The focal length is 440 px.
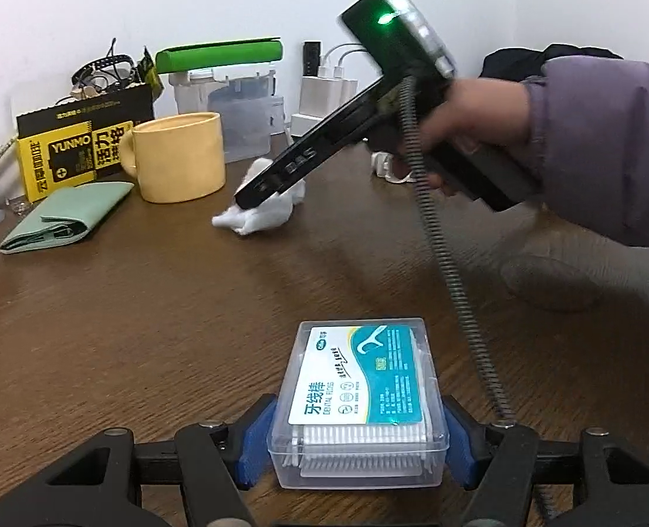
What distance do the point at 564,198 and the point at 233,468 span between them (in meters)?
0.240

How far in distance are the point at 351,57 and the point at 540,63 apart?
54.7 cm

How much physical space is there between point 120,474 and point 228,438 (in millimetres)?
40

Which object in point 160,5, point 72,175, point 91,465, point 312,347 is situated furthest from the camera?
point 160,5

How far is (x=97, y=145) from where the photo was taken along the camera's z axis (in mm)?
514

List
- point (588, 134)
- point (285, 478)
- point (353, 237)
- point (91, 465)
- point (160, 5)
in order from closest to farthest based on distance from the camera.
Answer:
point (91, 465) < point (285, 478) < point (588, 134) < point (353, 237) < point (160, 5)

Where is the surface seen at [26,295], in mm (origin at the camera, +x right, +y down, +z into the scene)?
(-233, 19, 281)

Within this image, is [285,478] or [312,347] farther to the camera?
[312,347]

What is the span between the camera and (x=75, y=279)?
29.9cm

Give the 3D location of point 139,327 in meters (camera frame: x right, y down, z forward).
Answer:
(-0.112, 0.037, 0.245)

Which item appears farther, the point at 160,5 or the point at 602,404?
the point at 160,5

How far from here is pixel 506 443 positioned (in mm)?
86

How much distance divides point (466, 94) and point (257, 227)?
0.188m

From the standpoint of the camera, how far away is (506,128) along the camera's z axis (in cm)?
24.1

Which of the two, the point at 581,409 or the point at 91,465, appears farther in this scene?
the point at 581,409

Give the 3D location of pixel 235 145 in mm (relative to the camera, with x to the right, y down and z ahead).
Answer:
(-118, -154, 549)

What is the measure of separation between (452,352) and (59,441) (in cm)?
20.4

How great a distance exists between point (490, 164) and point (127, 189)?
1.230ft

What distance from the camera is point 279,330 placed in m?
0.241

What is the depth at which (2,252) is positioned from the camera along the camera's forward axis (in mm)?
352

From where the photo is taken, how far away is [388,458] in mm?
120

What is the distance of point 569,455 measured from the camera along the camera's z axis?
3.31 inches

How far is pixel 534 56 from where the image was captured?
990 millimetres
